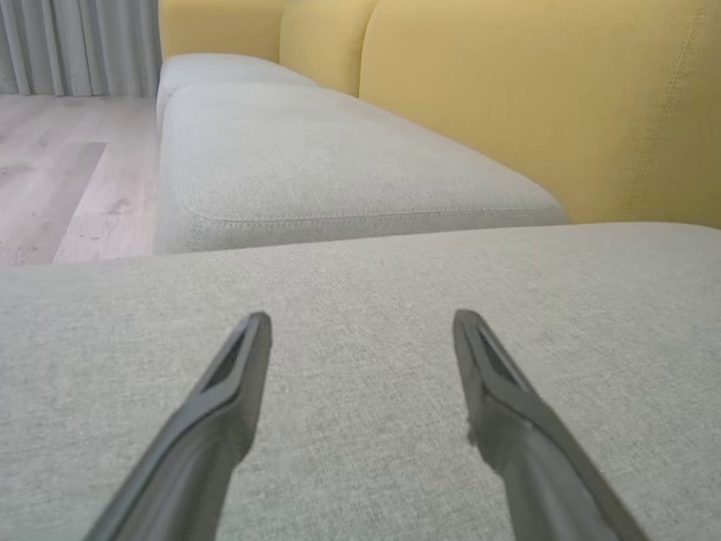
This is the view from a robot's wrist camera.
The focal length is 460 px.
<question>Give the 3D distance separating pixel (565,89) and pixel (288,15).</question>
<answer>197.2 centimetres</answer>
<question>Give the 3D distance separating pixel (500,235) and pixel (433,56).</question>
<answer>83.1 centimetres</answer>
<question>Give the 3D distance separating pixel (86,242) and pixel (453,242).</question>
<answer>108.9 centimetres</answer>
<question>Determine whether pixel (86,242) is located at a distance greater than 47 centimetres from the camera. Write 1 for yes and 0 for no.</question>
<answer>1</answer>
